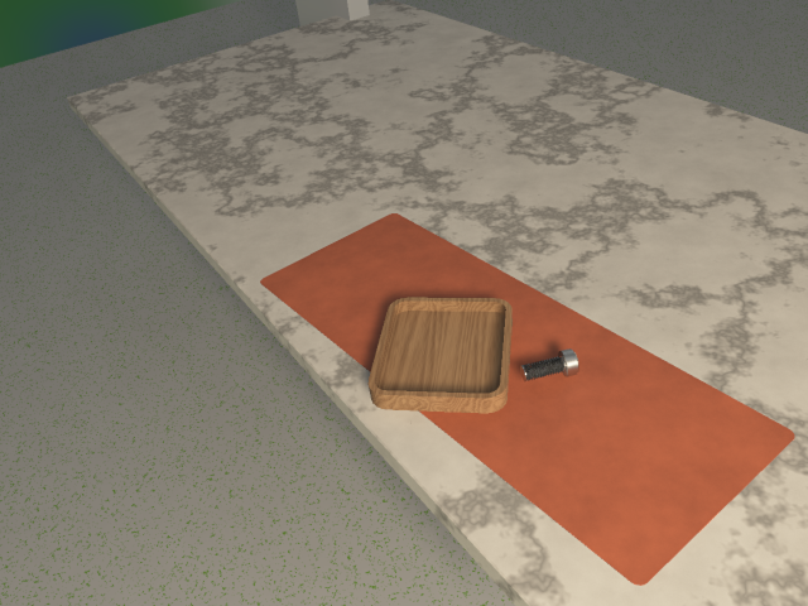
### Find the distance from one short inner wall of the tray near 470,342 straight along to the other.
16.7 centimetres.

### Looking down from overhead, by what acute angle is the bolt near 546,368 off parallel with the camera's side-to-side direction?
13°.

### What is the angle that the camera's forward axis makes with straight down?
53°.

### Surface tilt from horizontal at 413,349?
0°.

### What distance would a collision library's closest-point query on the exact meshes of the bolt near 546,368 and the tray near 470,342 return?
1.3 centimetres.

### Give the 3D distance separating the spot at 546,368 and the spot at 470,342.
10.9 centimetres.

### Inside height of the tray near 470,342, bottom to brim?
1.6 centimetres.

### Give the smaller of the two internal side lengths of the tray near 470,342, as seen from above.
14.5 centimetres.

